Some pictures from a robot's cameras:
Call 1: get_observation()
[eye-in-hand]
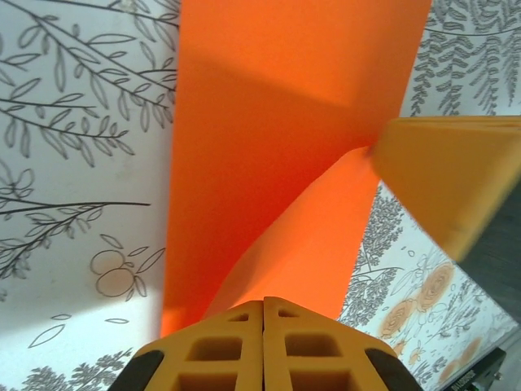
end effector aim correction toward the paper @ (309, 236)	1.9 cm right / 0.2 cm up
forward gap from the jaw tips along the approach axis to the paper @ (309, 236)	4.0 cm
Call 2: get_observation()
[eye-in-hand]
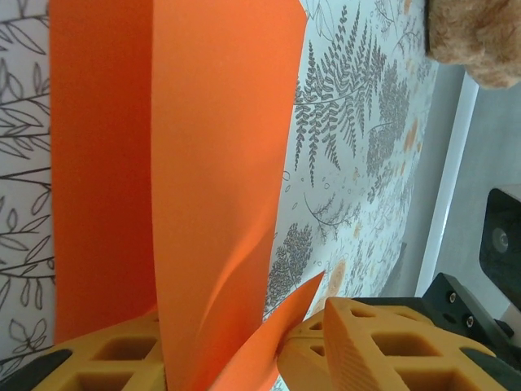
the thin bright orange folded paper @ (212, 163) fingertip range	4.7 cm
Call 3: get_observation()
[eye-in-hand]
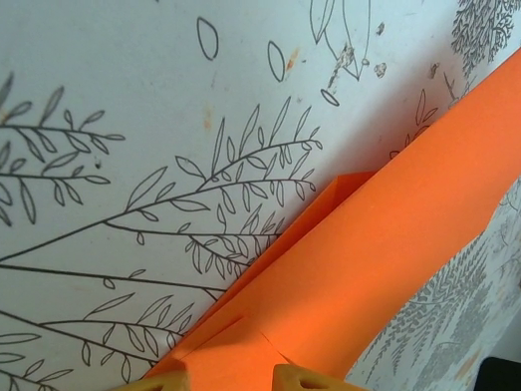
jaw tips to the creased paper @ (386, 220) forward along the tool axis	3.5 cm
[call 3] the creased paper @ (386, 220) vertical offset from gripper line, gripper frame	2.8 cm up
